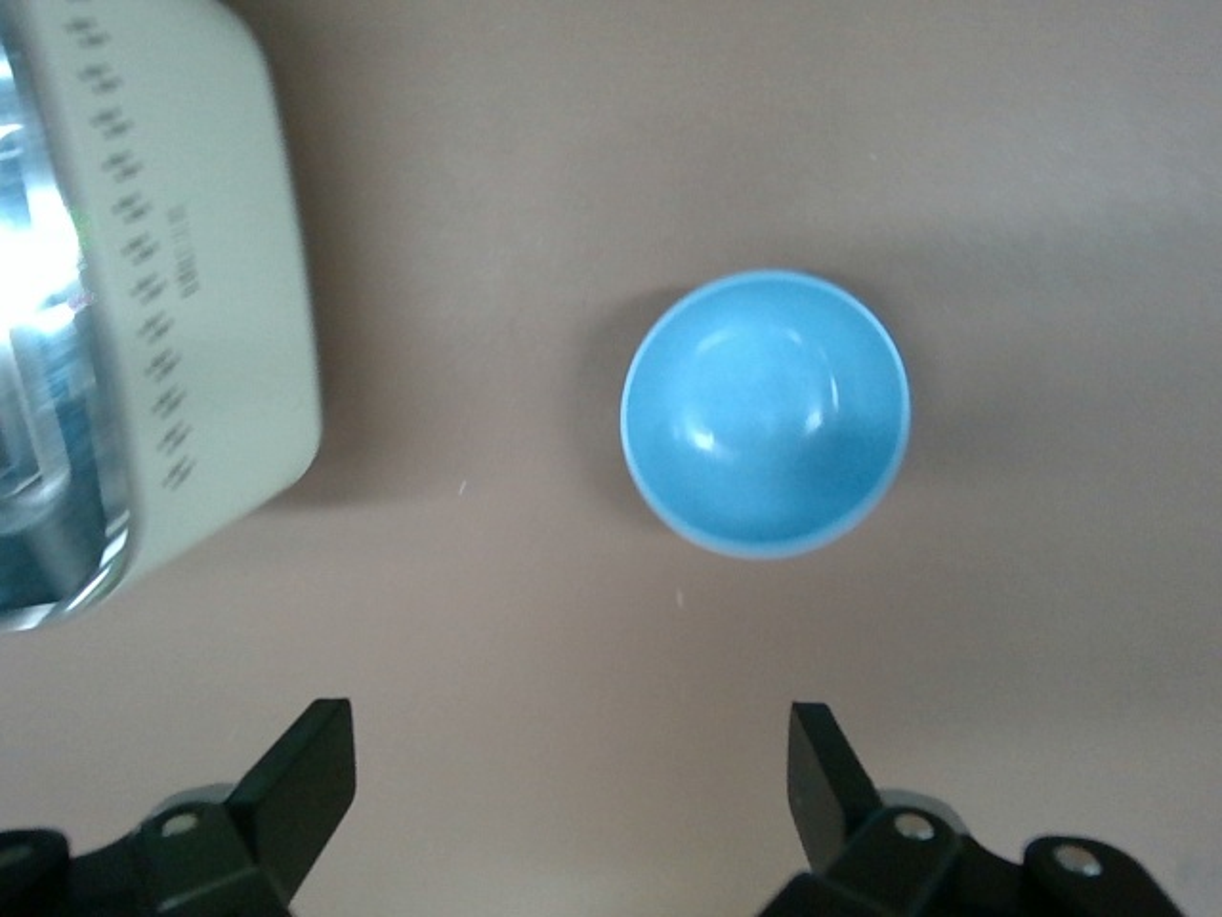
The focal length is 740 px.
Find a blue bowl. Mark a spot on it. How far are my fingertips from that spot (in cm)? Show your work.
Where the fingertips would meet: pixel (570, 746), depth ≈ 16.4 cm
Blue bowl: pixel (766, 411), depth ≈ 38.4 cm
Forward = object depth - fingertip depth = 38.4 - 16.4 = 22.0 cm
Right of the fingertips ≈ 8.8 cm
Down from the fingertips ≈ -9.1 cm
Straight-line distance = sqrt(forward^2 + right^2 + down^2) = sqrt(22.0^2 + 8.8^2 + (-9.1)^2) = 25.4 cm
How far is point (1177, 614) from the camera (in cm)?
42.3
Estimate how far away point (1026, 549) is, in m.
0.417
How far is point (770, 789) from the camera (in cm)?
46.2
